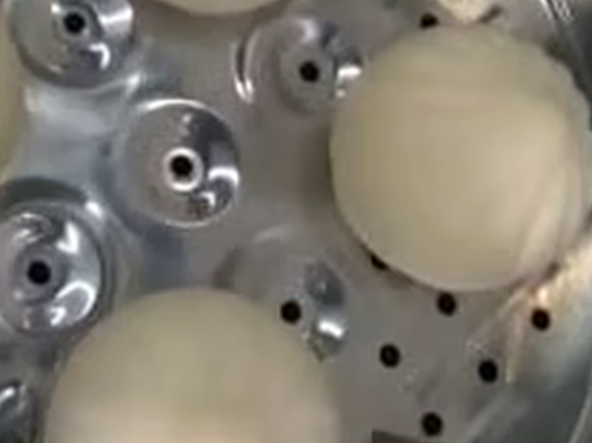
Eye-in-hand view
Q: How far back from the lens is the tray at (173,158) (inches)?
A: 10.3 inches.
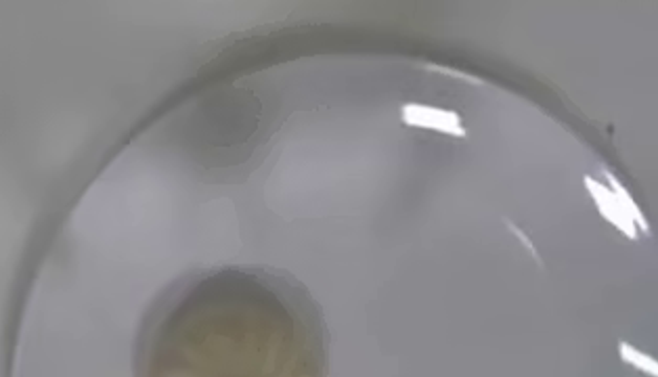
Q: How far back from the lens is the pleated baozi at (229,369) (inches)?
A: 12.2 inches.
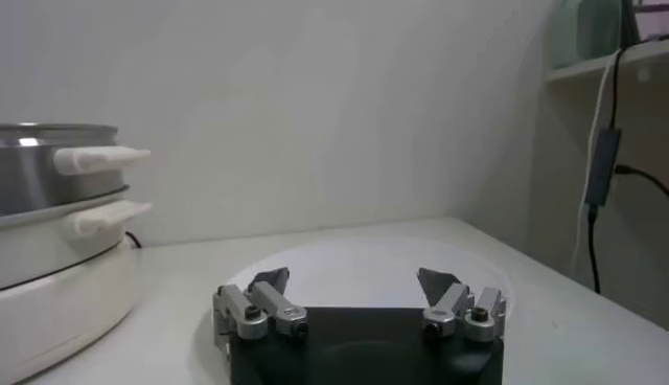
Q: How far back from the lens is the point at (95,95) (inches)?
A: 25.0 inches.
